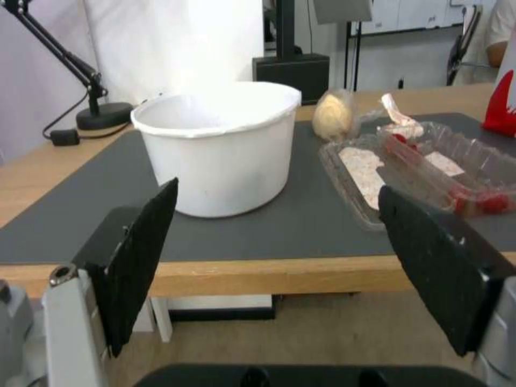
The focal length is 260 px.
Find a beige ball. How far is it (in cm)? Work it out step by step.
Position in the image: (332, 121)
Endpoints: (312, 118), (353, 113)
Size in pixels = sqrt((353 - 312)^2 + (118 - 113)^2) = 41 px
Actual size: about 7.7 cm
Distance from the camera = focal length * actual size / size in pixels = 260 * 7.7 / 41 = 48.8 cm
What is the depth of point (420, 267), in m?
0.102
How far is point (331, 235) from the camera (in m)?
0.287
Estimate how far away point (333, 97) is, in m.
0.511
